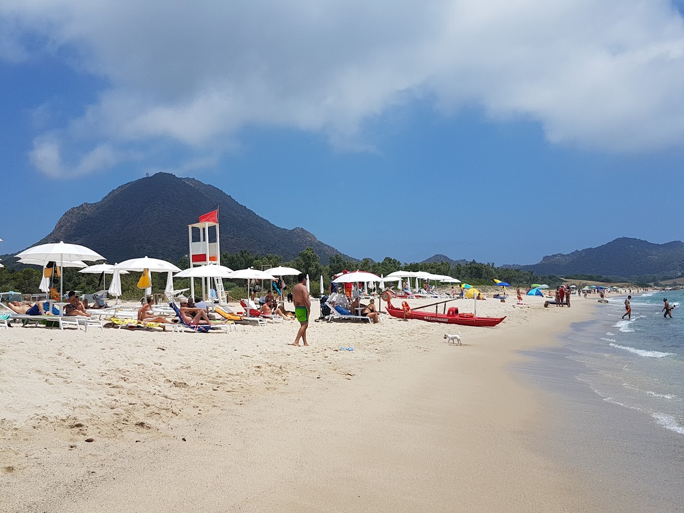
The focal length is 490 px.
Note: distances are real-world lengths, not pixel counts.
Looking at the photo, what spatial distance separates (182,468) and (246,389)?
8.23ft

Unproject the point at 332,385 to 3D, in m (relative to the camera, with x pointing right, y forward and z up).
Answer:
(-0.14, 6.45, -1.71)

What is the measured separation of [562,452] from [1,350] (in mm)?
5959

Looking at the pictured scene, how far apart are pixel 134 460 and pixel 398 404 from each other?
3.09 meters

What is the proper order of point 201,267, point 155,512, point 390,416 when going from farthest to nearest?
point 201,267 → point 390,416 → point 155,512

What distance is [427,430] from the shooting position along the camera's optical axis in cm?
475

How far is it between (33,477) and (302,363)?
16.5 ft

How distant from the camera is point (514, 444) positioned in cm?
452

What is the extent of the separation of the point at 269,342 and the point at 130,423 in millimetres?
5547

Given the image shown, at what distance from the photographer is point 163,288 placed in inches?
1271

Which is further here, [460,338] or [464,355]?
[460,338]

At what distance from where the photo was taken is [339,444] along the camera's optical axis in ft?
13.5

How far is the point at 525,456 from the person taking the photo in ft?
13.7

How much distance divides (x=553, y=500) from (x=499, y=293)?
54144 millimetres

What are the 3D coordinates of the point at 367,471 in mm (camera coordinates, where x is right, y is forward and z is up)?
(179, 3566, -1570)

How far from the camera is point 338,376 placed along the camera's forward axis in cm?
711

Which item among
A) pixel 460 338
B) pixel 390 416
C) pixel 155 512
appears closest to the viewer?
pixel 155 512

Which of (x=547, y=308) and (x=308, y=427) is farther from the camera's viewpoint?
(x=547, y=308)

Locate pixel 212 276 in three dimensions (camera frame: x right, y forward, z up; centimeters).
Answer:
(-436, 1601, -69)

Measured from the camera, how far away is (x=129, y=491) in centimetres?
296

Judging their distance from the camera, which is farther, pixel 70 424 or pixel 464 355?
pixel 464 355

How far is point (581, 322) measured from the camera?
1002 inches

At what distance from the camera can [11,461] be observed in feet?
10.4
